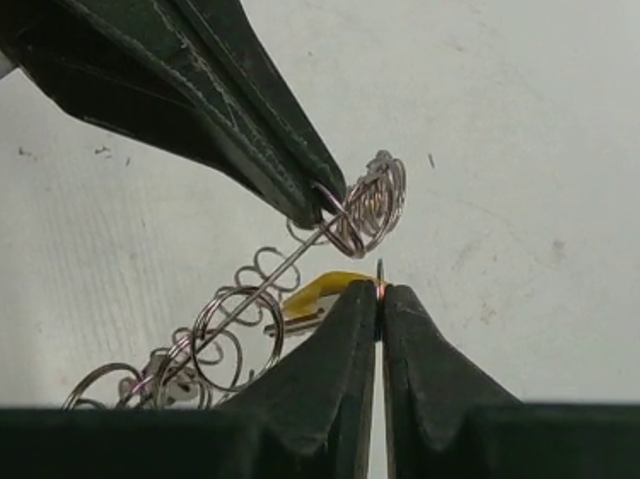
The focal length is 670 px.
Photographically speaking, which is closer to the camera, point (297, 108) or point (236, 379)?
point (297, 108)

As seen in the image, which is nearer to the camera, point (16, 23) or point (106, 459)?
point (106, 459)

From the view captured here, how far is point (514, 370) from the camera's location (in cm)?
47.8

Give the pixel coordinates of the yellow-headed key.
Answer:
(320, 292)

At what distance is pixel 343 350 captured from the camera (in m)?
0.102

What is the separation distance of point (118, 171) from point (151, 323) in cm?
9.7

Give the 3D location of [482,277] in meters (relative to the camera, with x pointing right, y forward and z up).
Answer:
(0.122, 0.498, -0.028)

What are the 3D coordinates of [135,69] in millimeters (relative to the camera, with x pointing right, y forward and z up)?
(-40, 151, 38)

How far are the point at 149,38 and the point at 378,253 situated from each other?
1.158 ft

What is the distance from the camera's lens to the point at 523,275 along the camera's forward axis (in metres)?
0.512

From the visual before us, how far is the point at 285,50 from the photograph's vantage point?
0.507 m

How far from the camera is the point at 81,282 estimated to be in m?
0.397

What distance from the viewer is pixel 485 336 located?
0.480 m

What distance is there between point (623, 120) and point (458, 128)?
0.201m

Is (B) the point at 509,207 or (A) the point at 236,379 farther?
(B) the point at 509,207

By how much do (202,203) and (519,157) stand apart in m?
0.274

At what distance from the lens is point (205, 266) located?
425 mm

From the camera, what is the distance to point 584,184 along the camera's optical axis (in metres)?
0.572
